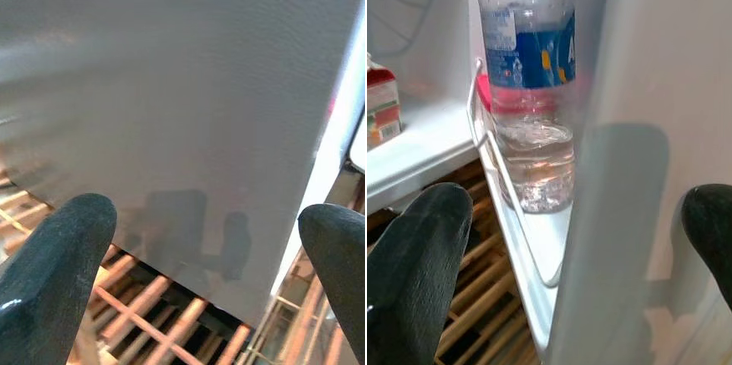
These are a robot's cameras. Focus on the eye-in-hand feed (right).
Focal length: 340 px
Depth check: is the bottle near (532, 86) in front of the surface at (428, 23) from the camera's point of view? Answer in JSON. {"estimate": true}
distance from camera to the surface at (515, 113) (millimetres)? No need to be exact. Answer in JSON. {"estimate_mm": 240}
Estimate depth: the surface at (665, 53). (in millimetres) No need to be exact. Answer in JSON. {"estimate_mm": 84}
Quick one: depth of the surface at (678, 310) (millimetres)? No need to be exact. Answer in JSON. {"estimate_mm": 127}
